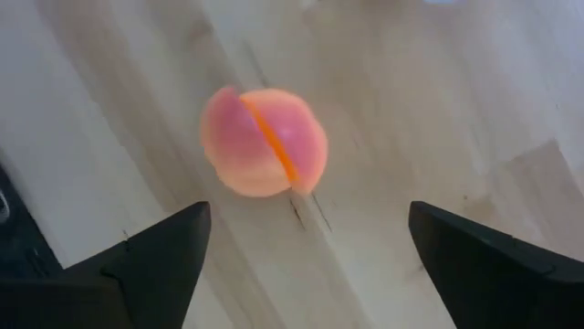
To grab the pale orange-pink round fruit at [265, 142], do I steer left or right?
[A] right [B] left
[B] left

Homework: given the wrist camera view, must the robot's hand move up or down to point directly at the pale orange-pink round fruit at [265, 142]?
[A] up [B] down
[A] up

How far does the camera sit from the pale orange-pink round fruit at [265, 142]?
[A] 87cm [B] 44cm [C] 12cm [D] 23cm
[C] 12cm

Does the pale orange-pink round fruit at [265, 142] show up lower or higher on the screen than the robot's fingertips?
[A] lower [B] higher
[B] higher

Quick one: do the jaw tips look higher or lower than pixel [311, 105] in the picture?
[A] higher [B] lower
[B] lower

